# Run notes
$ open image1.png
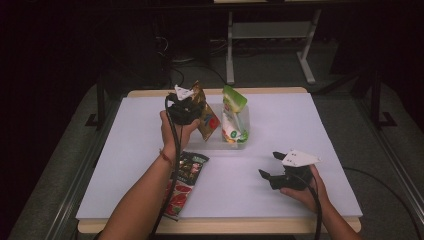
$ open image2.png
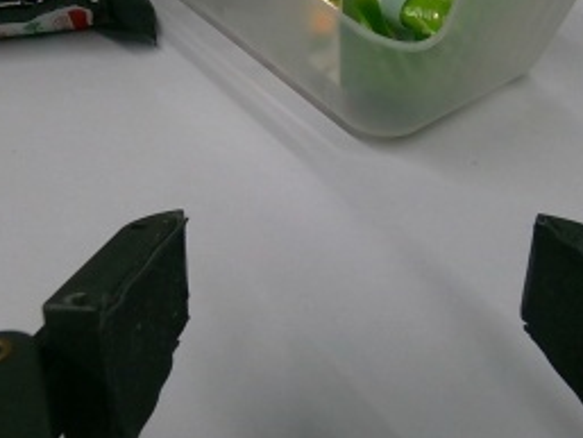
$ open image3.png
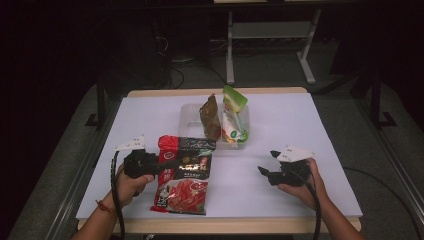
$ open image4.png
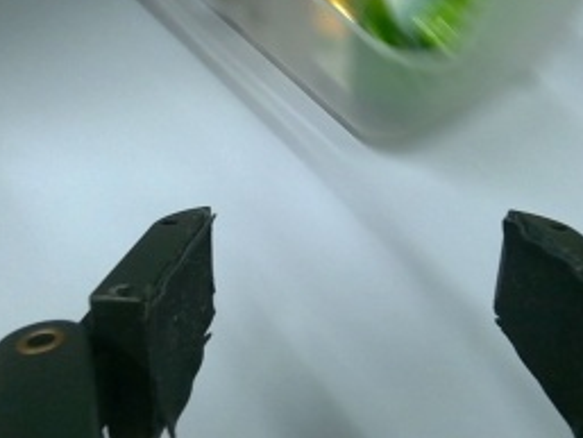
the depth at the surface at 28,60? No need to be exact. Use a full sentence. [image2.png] Along the camera's viewing axis, the surface at 28,60 is 9 inches out.
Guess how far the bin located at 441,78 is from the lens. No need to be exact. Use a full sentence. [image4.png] The picture puts the bin located at 441,78 at a depth of 7 inches.
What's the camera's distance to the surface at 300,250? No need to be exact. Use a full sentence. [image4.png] The surface at 300,250 sits 7 inches from the camera.
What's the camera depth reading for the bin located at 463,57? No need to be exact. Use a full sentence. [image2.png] Along the camera's viewing axis, the bin located at 463,57 is 7 inches out.
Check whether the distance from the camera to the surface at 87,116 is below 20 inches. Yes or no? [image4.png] yes
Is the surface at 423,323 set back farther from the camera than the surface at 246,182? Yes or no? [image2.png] no
